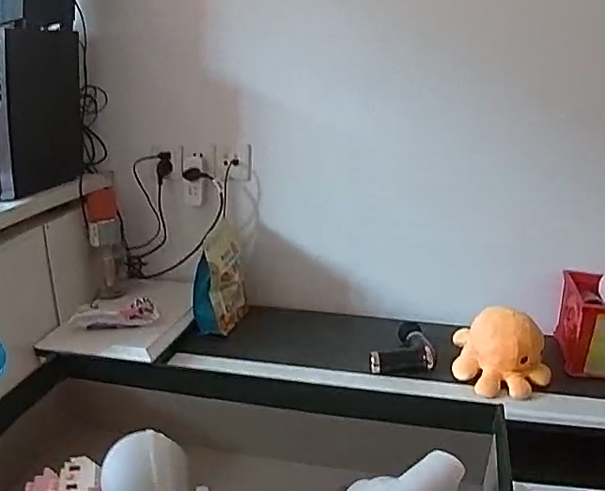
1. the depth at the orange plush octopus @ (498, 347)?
100.3 centimetres.
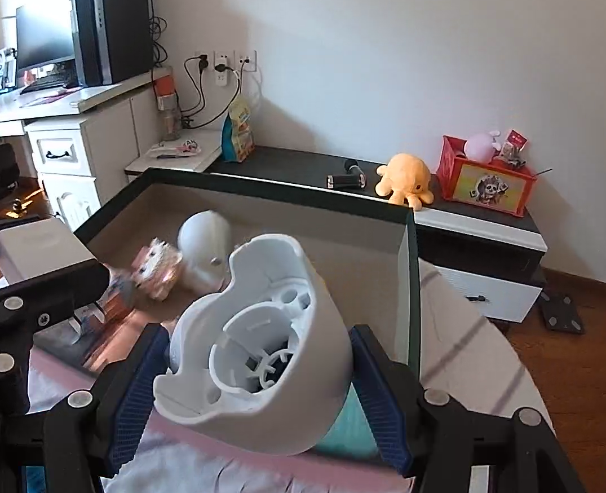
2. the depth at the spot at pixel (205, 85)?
123.4 centimetres.
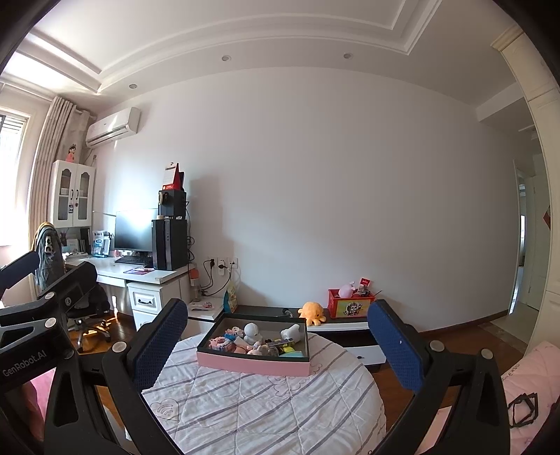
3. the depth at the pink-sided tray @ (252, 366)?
45.6 centimetres.
